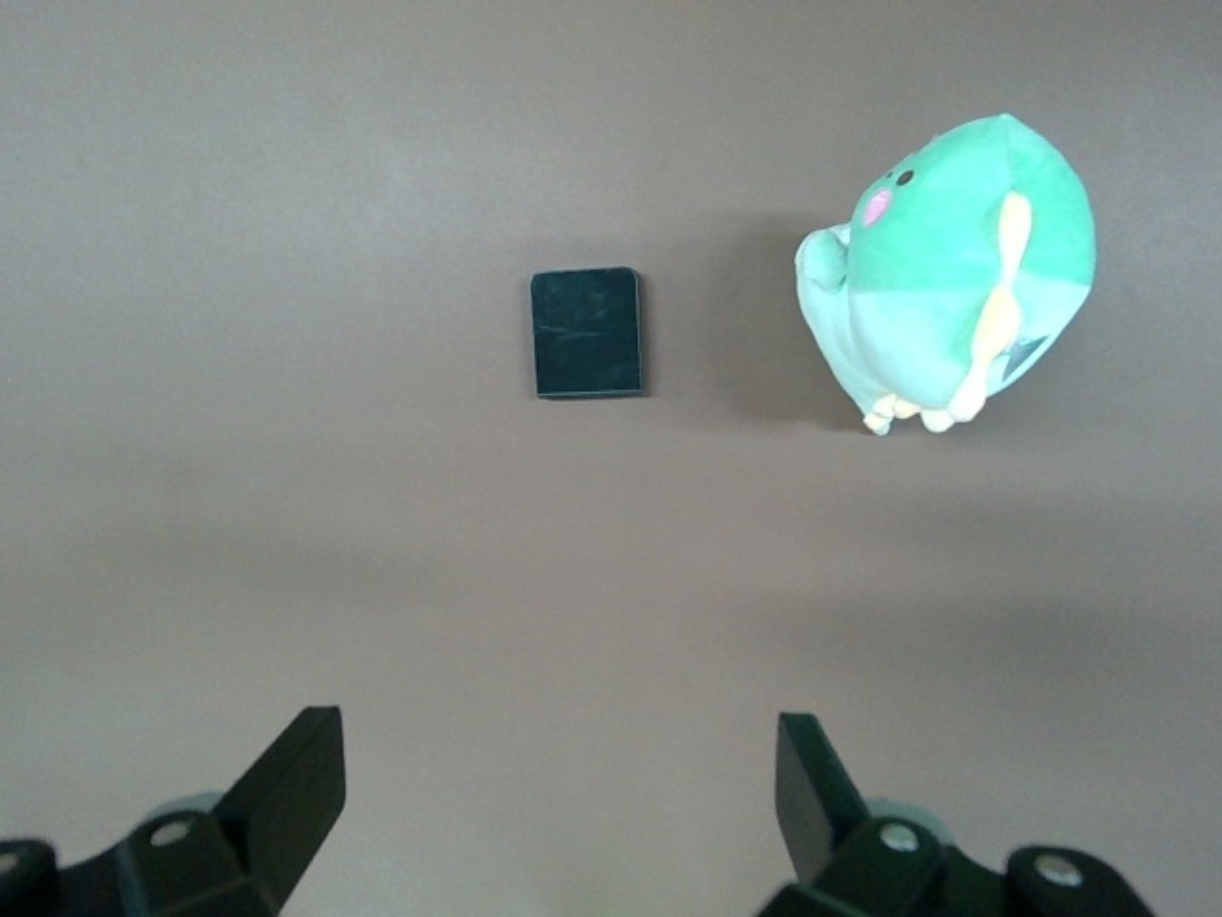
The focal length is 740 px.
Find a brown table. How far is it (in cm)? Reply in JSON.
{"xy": [287, 575], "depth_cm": 56.2}
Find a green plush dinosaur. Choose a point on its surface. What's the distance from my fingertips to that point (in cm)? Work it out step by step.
Where the fingertips would meet: at (567, 730), depth ~ 16.4 cm
Green plush dinosaur: at (949, 276), depth ~ 31.2 cm
Forward = object depth - fingertip depth = 31.2 - 16.4 = 14.8 cm
Right of the fingertips ~ 15.2 cm
Down from the fingertips ~ -13.8 cm
Distance = sqrt(forward**2 + right**2 + down**2) = sqrt(14.8**2 + 15.2**2 + (-13.8)**2) = 25.3 cm
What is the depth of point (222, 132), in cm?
50.8
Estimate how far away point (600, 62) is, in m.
0.473
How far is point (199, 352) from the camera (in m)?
0.538
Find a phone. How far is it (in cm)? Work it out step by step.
Location: (587, 333)
Edge pixels: (584, 270), (591, 398)
Size in pixels = sqrt((591 - 584)**2 + (398 - 270)**2) = 128 px
True size ~ 8.4 cm
Distance = focal length * true size / size in pixels = 740 * 8.4 / 128 = 48.6 cm
